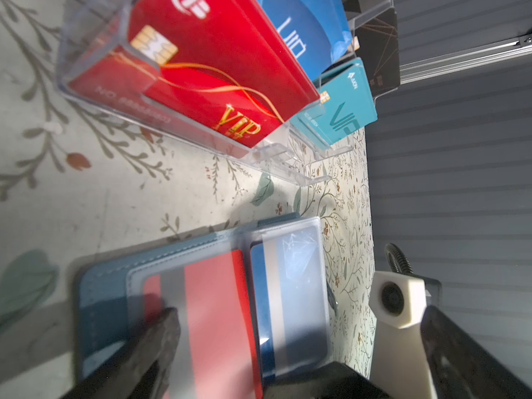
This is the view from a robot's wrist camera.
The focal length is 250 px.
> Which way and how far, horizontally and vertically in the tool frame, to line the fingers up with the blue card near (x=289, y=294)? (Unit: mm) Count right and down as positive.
[-4, 34]
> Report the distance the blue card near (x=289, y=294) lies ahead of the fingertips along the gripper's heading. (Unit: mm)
41
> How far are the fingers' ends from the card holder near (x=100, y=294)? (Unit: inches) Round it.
3
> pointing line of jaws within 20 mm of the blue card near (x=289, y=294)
no
